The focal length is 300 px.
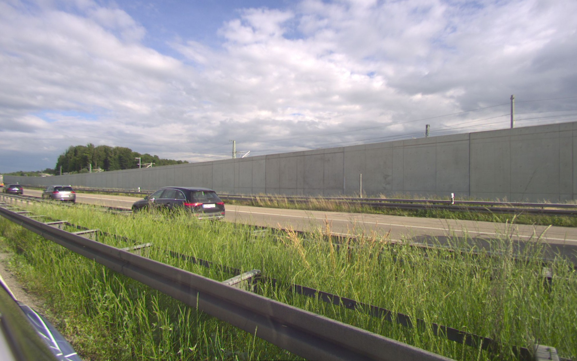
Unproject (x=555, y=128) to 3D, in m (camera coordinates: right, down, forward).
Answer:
(16.35, -3.01, 18.04)

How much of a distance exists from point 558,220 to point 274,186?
77.8 feet

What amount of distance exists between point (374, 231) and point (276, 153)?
2346 cm

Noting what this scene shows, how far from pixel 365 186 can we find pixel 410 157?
4361 millimetres

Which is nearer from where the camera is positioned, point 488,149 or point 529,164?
point 529,164

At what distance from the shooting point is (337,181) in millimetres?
27902

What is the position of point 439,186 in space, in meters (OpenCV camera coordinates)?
(11.48, 0.54, 22.17)

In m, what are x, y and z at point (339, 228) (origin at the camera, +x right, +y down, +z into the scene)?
(2.06, 1.79, 11.24)

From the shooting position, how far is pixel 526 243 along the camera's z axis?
824 cm

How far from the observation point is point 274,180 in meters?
33.0

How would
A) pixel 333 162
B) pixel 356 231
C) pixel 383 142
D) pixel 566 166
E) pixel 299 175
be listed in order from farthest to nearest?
pixel 299 175 → pixel 333 162 → pixel 383 142 → pixel 566 166 → pixel 356 231

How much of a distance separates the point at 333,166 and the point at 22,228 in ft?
76.3

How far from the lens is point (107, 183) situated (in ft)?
203

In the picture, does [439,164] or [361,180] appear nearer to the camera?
[439,164]

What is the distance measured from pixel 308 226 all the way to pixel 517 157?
52.9 feet

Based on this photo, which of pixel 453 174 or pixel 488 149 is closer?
pixel 488 149

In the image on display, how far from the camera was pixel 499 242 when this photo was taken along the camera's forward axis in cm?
837

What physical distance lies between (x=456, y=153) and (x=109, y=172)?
6246cm

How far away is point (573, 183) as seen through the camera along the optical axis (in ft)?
57.5

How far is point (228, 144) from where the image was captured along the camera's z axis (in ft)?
227

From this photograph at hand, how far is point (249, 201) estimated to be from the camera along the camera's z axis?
8744 millimetres

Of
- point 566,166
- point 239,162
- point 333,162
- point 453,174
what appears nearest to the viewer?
point 566,166

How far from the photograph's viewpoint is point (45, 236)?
5778 millimetres
